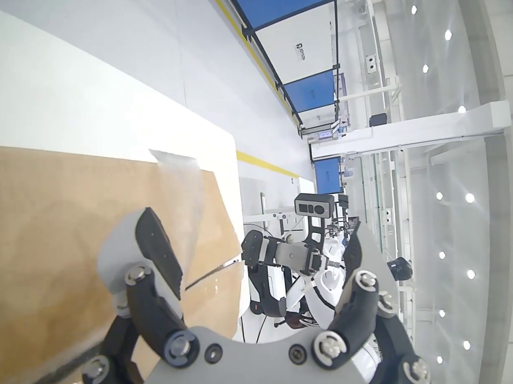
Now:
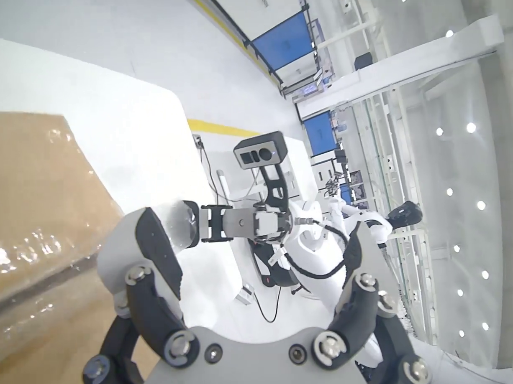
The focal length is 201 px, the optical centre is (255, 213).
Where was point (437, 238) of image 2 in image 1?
[423, 299]
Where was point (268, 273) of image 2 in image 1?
[257, 299]
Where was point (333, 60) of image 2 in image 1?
[351, 113]
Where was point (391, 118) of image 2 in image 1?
[395, 175]
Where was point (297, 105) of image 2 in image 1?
[311, 145]
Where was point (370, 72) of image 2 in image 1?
[383, 130]
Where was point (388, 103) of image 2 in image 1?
[394, 160]
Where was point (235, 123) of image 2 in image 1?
[255, 153]
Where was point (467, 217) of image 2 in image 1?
[455, 283]
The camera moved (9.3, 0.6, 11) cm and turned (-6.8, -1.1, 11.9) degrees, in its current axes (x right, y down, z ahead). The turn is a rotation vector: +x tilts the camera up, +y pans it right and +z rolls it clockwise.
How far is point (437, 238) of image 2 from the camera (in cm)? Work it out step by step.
Match in image 1: (423, 299)
Lens distortion: too large to triangulate
Depth ≈ 517.1 cm
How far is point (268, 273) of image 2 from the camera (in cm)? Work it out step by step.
Match in image 1: (257, 299)
Lens distortion: small
Without the rotation = (257, 299) rotated by (6.8, 1.1, -11.9) degrees = (275, 270)
Parallax in x = 275 - 268 = 7 px, too small to triangulate
Depth ≈ 189.6 cm
